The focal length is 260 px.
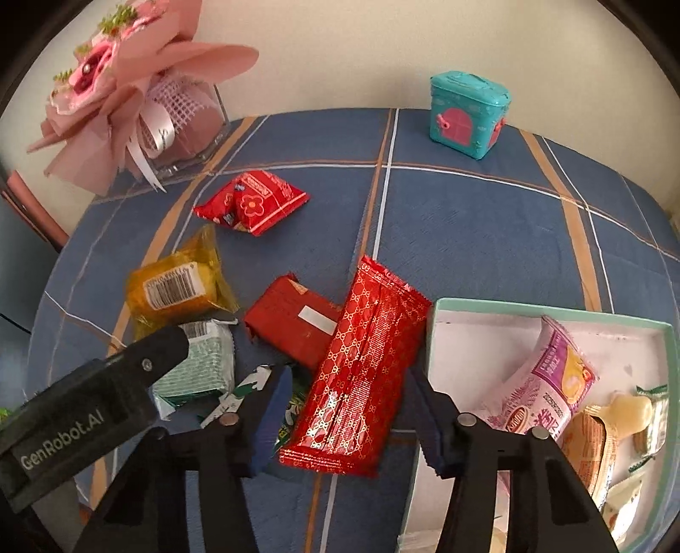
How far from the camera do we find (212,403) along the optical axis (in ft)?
0.505

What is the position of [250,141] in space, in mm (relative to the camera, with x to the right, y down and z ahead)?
(-130, -219, 296)

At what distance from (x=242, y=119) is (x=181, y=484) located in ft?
1.557

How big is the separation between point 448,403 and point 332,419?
0.197 feet

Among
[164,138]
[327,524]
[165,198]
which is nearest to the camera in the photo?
[327,524]

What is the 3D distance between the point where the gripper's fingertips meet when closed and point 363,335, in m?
0.022

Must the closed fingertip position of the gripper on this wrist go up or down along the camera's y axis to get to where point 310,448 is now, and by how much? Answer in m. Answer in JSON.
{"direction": "down", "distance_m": 0.036}

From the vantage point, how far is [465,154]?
0.237 meters

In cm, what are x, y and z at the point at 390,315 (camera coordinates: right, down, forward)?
(2.7, 0.9, 14.9)

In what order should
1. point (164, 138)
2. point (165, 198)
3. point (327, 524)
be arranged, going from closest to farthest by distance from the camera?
point (327, 524)
point (164, 138)
point (165, 198)

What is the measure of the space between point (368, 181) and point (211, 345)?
190 mm

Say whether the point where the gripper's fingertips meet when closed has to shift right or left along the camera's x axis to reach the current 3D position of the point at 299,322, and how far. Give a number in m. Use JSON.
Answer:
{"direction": "left", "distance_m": 0.028}

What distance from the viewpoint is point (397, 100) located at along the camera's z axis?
11.45 inches

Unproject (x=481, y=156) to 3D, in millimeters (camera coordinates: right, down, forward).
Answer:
(153, -159, 230)

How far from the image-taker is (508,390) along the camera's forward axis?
4.67 inches

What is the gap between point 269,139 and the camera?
28.9 cm

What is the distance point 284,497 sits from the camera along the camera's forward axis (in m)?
0.126

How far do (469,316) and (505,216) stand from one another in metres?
0.116

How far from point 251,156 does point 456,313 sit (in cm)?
28.8

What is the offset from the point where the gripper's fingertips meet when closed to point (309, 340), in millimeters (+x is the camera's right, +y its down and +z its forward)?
(-21, -14, 16)

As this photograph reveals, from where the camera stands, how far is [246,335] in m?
0.175

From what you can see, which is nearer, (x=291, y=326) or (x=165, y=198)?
(x=291, y=326)

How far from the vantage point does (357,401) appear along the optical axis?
12.8 cm

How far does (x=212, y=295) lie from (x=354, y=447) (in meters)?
0.135

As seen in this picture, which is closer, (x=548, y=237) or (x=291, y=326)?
(x=291, y=326)

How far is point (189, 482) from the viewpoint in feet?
0.428

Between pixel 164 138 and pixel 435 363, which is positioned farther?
pixel 164 138
